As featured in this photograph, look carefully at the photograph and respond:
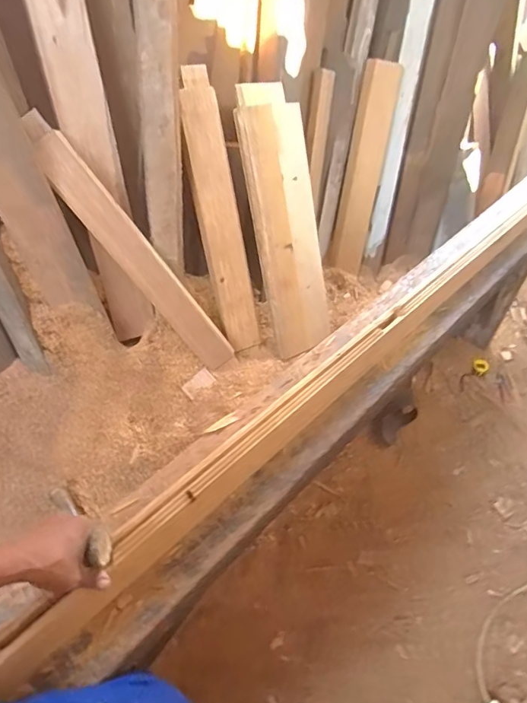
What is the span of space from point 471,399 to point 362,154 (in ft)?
3.124

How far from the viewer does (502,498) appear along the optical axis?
147.5 centimetres

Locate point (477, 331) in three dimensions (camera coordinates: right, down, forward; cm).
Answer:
(79.3, -7.4, 174.5)

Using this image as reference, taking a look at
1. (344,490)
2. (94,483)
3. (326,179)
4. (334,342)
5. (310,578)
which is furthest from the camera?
(326,179)

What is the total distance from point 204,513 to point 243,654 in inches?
26.88

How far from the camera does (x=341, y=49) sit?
57.75 inches

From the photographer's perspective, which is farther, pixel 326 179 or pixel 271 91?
pixel 326 179

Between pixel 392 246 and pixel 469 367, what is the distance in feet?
1.900

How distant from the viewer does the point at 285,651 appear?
1.202 meters

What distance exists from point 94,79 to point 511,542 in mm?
1598

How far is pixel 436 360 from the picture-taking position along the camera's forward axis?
1.774 metres

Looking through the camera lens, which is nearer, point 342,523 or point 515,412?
point 342,523

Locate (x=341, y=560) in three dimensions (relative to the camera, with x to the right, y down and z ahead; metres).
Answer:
(0.220, 0.591, 1.337)

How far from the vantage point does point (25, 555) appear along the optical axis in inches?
19.82

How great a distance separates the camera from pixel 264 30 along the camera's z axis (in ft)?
3.936

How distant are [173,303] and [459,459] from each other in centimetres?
105.5

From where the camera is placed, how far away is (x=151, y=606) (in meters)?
0.656

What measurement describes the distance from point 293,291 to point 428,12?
3.204 feet

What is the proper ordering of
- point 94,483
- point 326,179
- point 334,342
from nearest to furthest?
point 334,342 → point 94,483 → point 326,179

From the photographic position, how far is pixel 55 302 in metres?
1.146

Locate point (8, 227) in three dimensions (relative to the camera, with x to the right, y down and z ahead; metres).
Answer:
(-0.552, -0.269, 1.041)

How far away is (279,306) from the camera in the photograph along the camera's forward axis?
1.331 m

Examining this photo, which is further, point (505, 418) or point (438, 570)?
point (505, 418)
